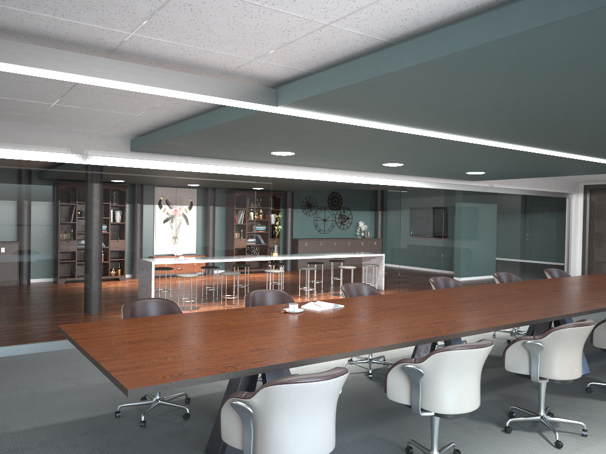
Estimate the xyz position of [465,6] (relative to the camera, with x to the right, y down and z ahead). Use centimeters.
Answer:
(63, -85, 202)

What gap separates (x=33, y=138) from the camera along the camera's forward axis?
16.4 ft

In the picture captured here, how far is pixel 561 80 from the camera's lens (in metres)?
2.46

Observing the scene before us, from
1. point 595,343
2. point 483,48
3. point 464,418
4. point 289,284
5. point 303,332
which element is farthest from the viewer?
point 289,284

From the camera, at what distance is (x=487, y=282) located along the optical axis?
30.5 ft

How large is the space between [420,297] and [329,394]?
2538 mm

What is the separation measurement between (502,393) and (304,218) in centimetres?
1019

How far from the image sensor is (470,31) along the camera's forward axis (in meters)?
2.02

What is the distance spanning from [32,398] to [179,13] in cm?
312

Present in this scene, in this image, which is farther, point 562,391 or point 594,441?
point 562,391

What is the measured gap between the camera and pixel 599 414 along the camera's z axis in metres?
3.75

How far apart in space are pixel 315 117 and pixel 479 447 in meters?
2.28

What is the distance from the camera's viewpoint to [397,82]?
2.55 meters

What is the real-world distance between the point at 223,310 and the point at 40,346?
2572mm

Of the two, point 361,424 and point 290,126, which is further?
point 290,126

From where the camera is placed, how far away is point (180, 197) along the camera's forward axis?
5.96 metres

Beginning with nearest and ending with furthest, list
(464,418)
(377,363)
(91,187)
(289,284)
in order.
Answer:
(464,418) < (377,363) < (91,187) < (289,284)

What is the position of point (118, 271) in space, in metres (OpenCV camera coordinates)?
(-1.97, 0.47, 5.58)

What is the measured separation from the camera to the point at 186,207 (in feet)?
19.7

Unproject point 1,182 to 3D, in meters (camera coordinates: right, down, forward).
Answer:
(-2.84, -0.42, 4.95)

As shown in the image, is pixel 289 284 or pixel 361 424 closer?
pixel 361 424

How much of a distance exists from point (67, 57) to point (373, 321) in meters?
2.29

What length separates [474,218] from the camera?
355 inches
